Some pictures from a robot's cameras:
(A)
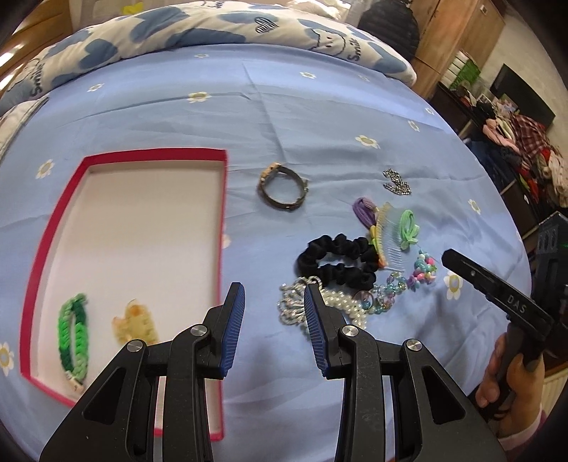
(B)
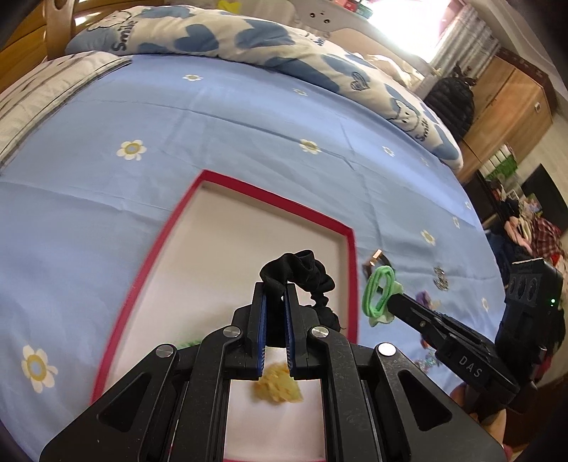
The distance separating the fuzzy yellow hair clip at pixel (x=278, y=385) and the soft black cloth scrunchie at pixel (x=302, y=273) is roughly 10 centimeters.
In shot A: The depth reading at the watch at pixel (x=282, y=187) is 27 centimeters.
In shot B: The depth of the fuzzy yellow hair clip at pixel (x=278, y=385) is 15 centimeters.
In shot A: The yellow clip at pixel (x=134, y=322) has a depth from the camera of 13 centimeters.
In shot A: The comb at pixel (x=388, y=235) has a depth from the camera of 26 centimeters.
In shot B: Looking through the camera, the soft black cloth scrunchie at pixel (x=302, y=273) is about 13 centimeters away.
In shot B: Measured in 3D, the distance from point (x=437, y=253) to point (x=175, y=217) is 51 centimeters.
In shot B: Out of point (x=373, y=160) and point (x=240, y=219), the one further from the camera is point (x=373, y=160).
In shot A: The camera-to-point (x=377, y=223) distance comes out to 25 centimeters.
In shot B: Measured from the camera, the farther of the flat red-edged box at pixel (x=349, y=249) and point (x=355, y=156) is point (x=355, y=156).
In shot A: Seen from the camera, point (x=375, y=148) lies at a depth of 36 centimeters.
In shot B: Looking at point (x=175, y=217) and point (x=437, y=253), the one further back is point (x=437, y=253).
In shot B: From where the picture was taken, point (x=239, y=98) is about 43 centimeters away.
